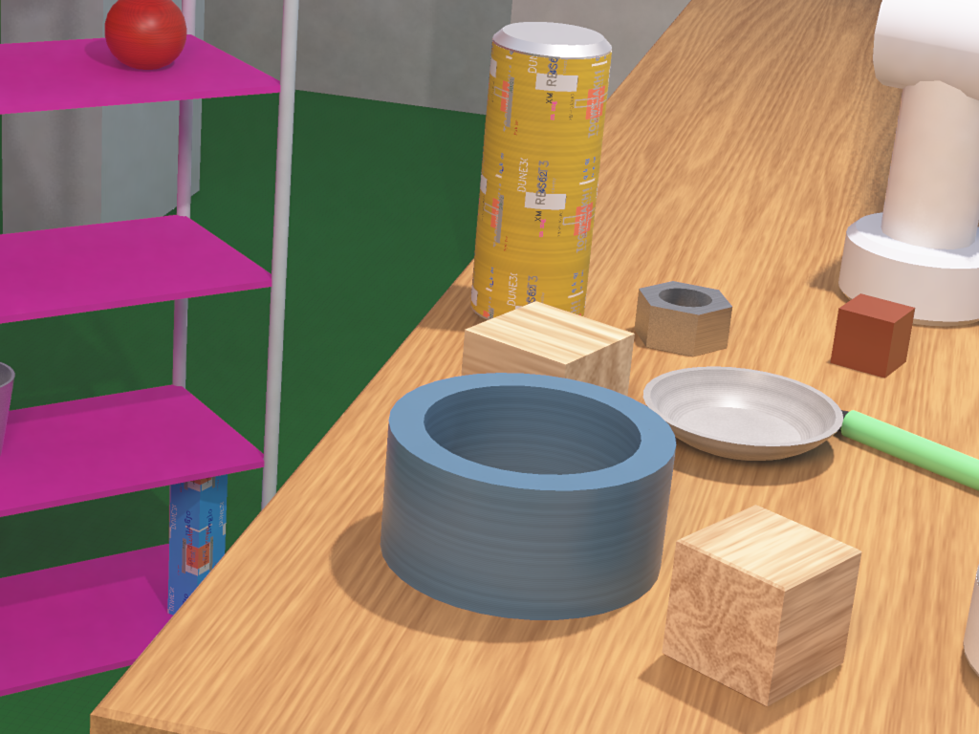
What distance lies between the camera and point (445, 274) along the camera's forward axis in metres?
3.312

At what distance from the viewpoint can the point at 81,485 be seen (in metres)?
2.015

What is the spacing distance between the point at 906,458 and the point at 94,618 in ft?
4.905

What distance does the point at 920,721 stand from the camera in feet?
2.086

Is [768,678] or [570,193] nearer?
[768,678]

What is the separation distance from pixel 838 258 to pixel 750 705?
1.540ft

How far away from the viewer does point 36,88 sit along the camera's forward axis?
1.872 meters

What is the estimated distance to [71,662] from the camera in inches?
82.06

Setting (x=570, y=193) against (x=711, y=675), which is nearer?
(x=711, y=675)

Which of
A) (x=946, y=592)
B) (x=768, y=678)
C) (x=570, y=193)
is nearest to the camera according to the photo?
(x=768, y=678)

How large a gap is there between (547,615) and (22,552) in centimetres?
173.0

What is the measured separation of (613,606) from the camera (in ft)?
2.251

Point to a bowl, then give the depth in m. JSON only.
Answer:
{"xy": [743, 412], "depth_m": 0.848}

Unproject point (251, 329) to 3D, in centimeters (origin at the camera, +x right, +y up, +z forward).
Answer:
(-35.4, 5.6, 301.5)

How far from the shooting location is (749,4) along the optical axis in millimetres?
1674

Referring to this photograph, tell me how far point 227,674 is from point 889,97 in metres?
0.906

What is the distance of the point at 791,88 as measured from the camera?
55.53 inches

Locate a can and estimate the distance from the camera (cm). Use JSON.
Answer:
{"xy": [539, 167], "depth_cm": 89.0}

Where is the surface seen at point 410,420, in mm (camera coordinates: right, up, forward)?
(-27, -19, 701)
